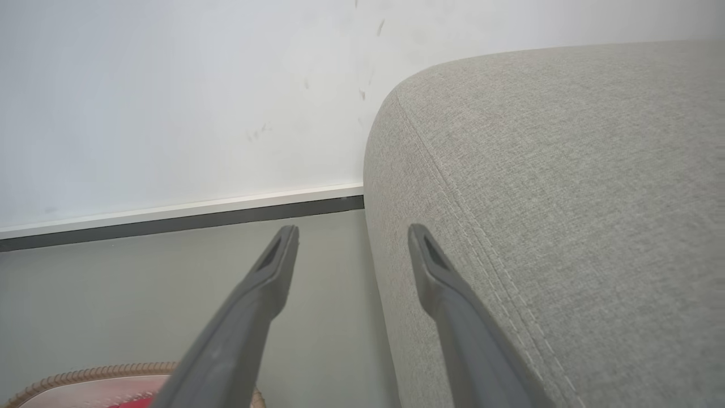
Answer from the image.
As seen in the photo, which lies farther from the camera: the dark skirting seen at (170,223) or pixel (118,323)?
dark skirting seen at (170,223)
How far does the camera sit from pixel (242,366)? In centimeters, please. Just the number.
6.4
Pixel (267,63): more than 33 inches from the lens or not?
no
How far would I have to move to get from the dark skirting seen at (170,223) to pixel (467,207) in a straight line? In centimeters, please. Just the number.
66.9
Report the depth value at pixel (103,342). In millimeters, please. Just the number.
447
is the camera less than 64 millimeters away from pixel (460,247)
no
